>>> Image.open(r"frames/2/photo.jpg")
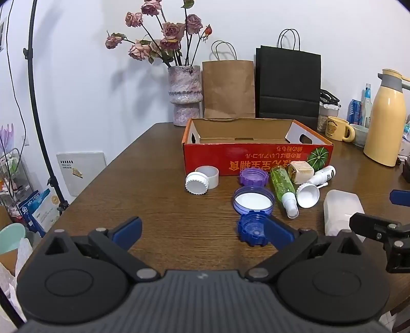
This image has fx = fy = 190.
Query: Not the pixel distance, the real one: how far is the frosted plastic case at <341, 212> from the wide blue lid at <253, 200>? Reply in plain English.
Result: It comes to 14.9 centimeters.
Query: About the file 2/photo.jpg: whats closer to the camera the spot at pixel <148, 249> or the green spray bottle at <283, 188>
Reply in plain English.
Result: The spot at pixel <148, 249> is nearer the lens.
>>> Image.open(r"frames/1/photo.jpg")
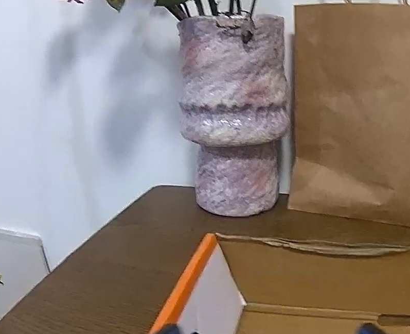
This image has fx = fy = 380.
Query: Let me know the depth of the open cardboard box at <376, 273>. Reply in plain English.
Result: Approximately 26.3 centimeters.
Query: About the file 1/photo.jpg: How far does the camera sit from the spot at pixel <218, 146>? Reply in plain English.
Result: Close to 44.5 centimeters.
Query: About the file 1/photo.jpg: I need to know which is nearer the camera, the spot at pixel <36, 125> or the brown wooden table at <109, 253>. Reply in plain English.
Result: The nearer one is the brown wooden table at <109, 253>.
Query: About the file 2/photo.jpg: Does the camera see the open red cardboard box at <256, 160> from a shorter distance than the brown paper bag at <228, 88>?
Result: yes
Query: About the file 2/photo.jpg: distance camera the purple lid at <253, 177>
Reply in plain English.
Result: Somewhere near 34.8 centimeters.
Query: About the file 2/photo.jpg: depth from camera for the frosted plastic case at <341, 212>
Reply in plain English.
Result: I'd say 20.9 centimeters.
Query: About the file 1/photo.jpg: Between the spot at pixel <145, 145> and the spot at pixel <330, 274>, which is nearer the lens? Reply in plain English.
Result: The nearer one is the spot at pixel <330, 274>.
